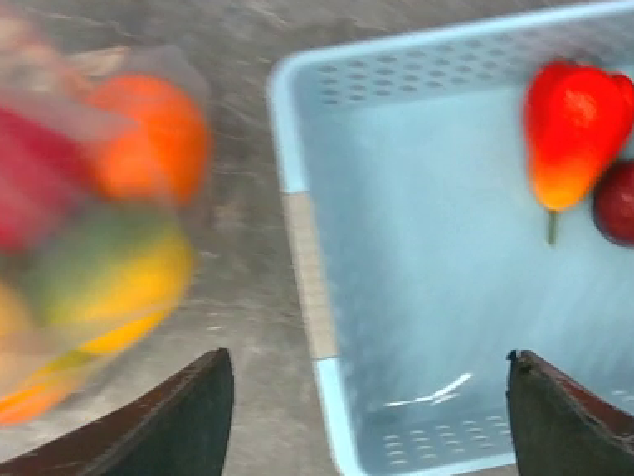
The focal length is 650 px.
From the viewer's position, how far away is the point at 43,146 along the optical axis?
12.05 inches

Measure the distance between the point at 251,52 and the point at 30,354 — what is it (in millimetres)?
216

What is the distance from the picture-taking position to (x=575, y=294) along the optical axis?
0.376 meters

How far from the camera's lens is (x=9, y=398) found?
1.001 feet

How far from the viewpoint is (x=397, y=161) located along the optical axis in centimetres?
39.0

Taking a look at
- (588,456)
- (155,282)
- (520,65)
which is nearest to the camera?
(588,456)

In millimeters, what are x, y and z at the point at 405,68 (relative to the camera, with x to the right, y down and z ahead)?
(47, -88, 342)

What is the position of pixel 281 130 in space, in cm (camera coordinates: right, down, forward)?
(-1.6, -5.0, 31.1)

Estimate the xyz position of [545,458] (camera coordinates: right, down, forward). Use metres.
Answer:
(0.041, 0.040, 0.110)

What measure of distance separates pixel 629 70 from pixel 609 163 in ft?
0.259

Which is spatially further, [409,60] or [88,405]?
[88,405]

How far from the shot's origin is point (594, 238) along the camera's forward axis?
14.90 inches

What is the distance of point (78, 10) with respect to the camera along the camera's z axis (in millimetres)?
409

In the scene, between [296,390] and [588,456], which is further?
[296,390]

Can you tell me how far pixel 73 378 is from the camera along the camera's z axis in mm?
330

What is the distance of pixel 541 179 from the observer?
1.166 feet

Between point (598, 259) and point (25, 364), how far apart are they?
1.021 ft

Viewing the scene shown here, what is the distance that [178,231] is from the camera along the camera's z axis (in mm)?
327

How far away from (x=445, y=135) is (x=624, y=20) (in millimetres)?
114

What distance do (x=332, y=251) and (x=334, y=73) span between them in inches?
3.61

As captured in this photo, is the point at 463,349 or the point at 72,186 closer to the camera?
the point at 72,186

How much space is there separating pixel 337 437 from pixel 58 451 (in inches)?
8.73

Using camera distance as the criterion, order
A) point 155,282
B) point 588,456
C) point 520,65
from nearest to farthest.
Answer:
point 588,456
point 155,282
point 520,65
